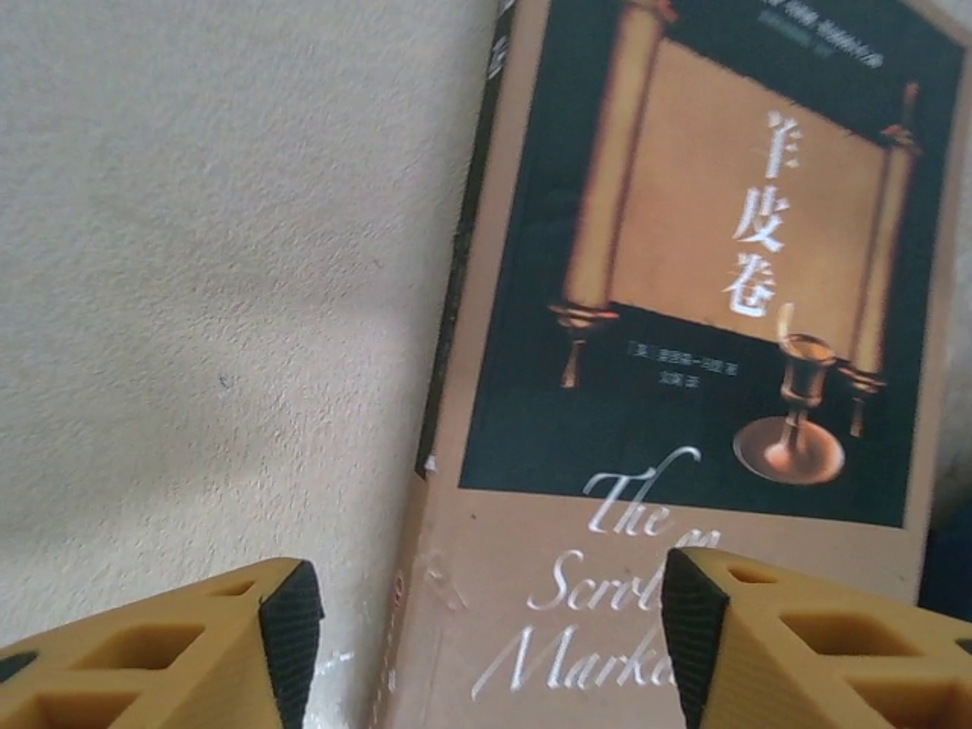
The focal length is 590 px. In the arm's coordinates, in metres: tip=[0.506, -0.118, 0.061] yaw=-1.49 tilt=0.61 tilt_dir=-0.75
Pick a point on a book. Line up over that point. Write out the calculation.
Book: pixel (684, 304)
Spot straight below the gripper: (425, 528)
Offset right in the image ≈ 0.062 m
Offset up in the image ≈ 0.045 m
Image right, in the arm's axes = (cos(yaw), sin(yaw)) = (cos(-1.49), sin(-1.49)) = (0.081, -0.997)
Image up, in the arm's axes = (-sin(yaw), cos(yaw)) = (0.997, 0.081)
Move = offset right * image right + offset up * image up = 0.062 * (0.081, -0.997) + 0.045 * (0.997, 0.081) = (0.050, -0.058) m
New position = tip + move = (0.506, -0.118) + (0.050, -0.058) = (0.556, -0.176) m
Distance to move = sqrt(0.050^2 + (-0.058)^2) = 0.077 m
Lined up to begin with (within 0.02 m)? 0.077 >= 0.02, so no
